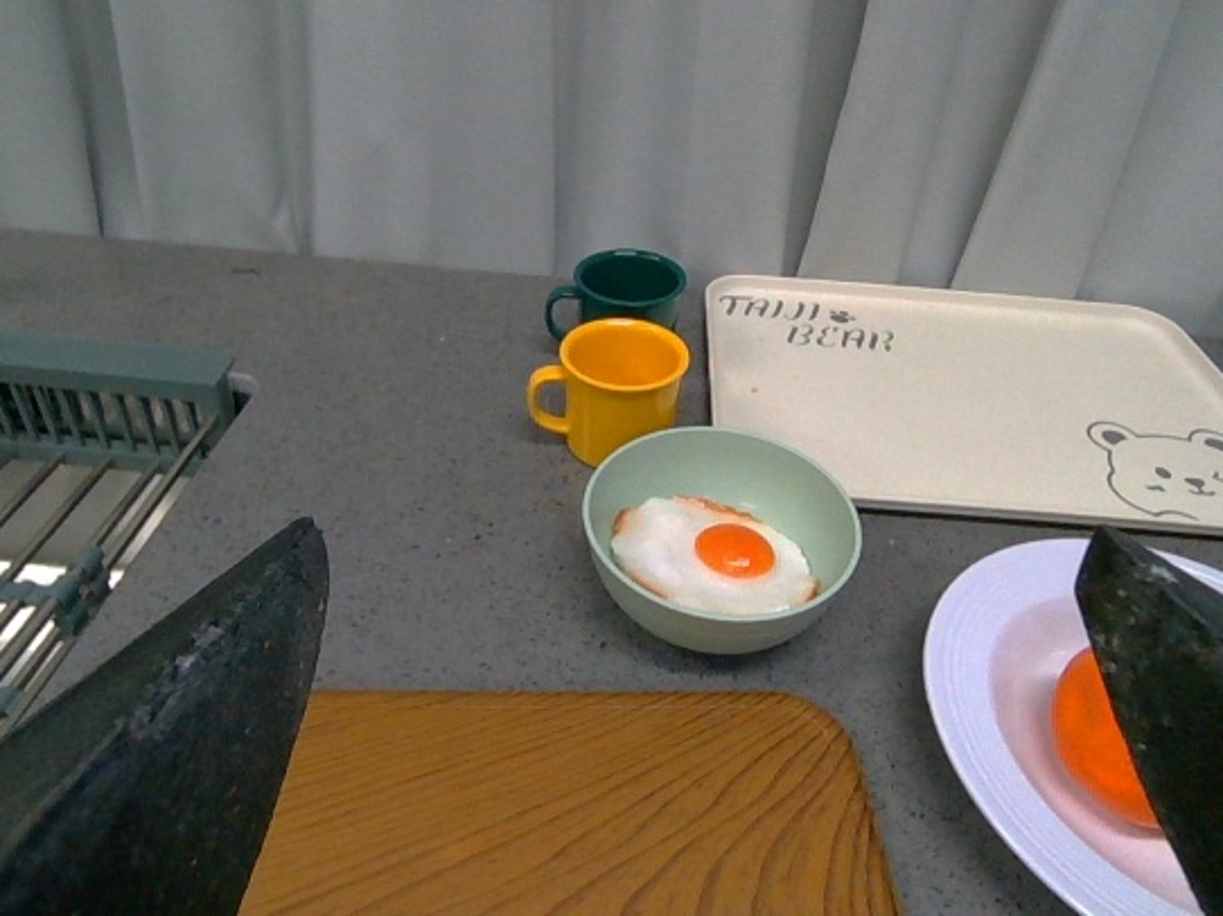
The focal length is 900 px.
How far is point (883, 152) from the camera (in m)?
0.663
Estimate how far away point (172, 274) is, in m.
0.739
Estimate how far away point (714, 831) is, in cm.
34.7
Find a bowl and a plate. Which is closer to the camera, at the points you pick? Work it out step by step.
Bowl: pixel (741, 470), depth ≈ 49.2 cm
Plate: pixel (1007, 628), depth ≈ 42.8 cm
Compare the depths: 42.8 < 49.2
Closer to the camera: plate
